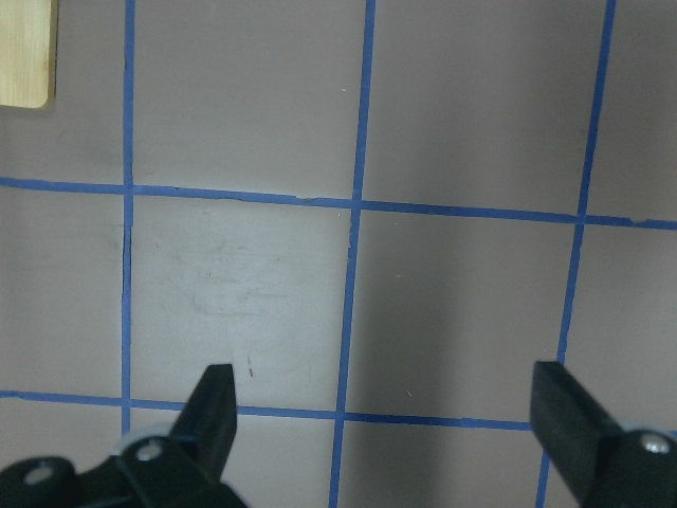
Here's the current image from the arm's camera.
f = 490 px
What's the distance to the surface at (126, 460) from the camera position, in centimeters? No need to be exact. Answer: 9 centimeters.
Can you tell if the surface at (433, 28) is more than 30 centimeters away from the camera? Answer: Yes.
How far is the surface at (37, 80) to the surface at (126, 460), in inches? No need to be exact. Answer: 21 inches.
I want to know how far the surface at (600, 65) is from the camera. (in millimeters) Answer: 516 millimeters.
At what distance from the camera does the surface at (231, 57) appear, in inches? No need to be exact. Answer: 20 inches.
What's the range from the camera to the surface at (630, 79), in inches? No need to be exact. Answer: 20 inches.
